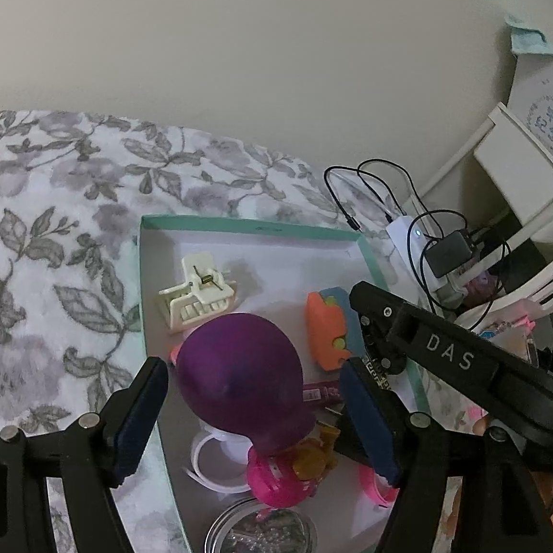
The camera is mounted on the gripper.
Question: What's the minimum gripper opening that fits around the purple balloon-shaped toy at [238, 370]? Answer in a sentence.
Answer: The width of the purple balloon-shaped toy at [238, 370] is 0.054 metres.

Question: Report the depth value at the purple balloon-shaped toy at [238, 370]. Answer in a sentence.
Answer: The estimated depth of the purple balloon-shaped toy at [238, 370] from the camera is 0.118 metres.

